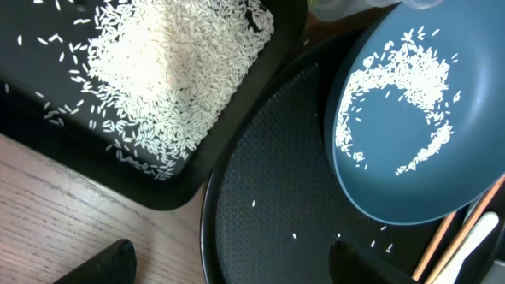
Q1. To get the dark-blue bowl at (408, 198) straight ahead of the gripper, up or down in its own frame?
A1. Down

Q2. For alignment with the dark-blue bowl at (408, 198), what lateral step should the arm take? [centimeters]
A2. 17 cm to the right

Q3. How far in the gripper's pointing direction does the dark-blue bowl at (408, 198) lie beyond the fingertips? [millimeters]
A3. About 156 mm

